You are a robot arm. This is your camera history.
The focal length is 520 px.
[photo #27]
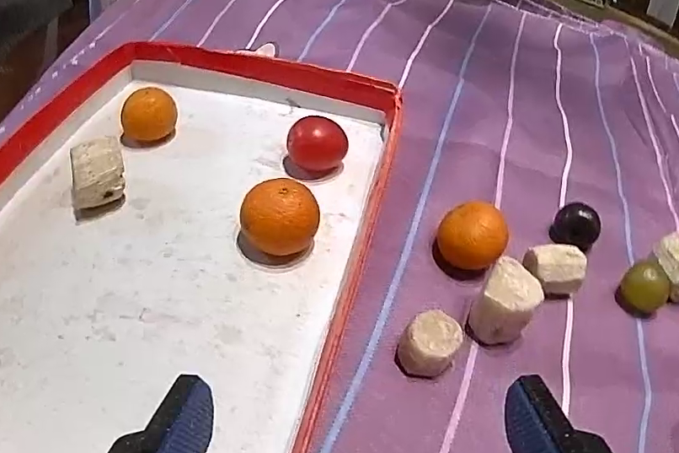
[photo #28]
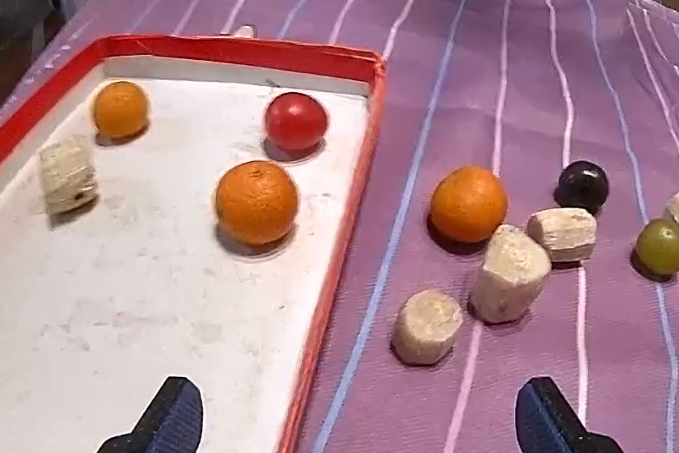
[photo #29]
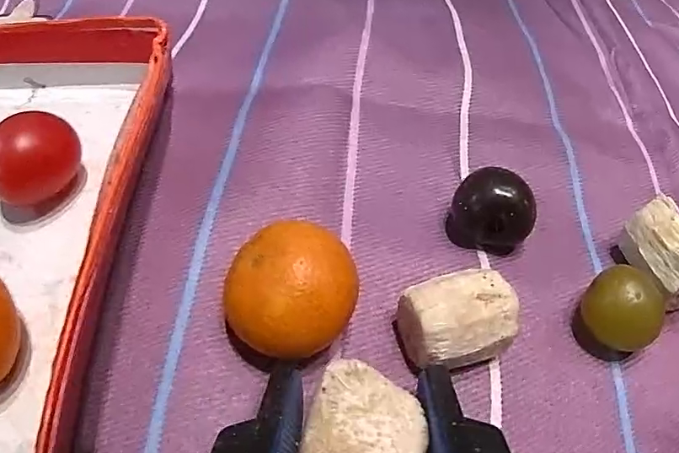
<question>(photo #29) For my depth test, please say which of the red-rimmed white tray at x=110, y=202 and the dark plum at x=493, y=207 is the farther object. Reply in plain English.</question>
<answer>Looks like the dark plum.</answer>
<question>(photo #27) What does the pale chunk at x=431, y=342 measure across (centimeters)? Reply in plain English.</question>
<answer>My estimate is 2.4 cm.</answer>
